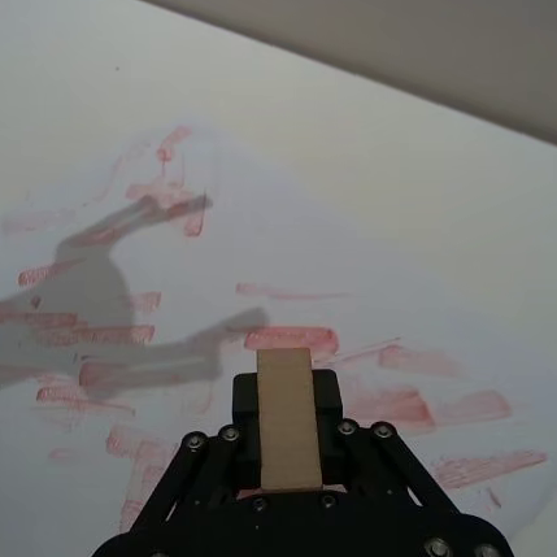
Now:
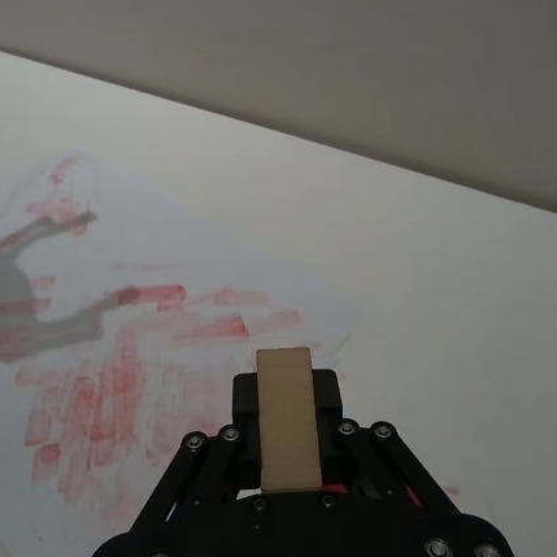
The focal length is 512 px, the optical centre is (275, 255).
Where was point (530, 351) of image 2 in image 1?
out of view
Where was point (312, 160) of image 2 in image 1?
[503, 157]
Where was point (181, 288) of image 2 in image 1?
[331, 335]
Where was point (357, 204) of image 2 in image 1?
out of view
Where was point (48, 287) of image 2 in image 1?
[152, 309]
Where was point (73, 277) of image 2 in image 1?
[184, 297]
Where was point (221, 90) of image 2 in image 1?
[372, 49]
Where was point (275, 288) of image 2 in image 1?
[464, 350]
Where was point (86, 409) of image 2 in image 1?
hidden
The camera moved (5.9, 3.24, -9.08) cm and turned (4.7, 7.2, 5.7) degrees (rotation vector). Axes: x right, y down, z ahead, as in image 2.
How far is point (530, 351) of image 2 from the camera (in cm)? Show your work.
Same point in image 1: out of view, so can't triangulate
Depth ≈ 28.5 cm
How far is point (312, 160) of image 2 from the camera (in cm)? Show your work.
Same point in image 1: (503, 157)
Lens distortion: small
Corrected for the turn = (503, 157) rotated by (-4.7, -7.2, -5.7) degrees = (419, 186)
Shift in x = 419 − 312 = 107 px
Pixels from centre = 419 − 275 = 144 px
Depth = (focal length × move right − pixels from centre × move ahead) ÷ shift = (512 × 5.9 − 144 × (-9.08)) ÷ 107 = (3020.8 − (-1307.52)) ÷ 107 = 4328.32 ÷ 107 = 40.5 cm
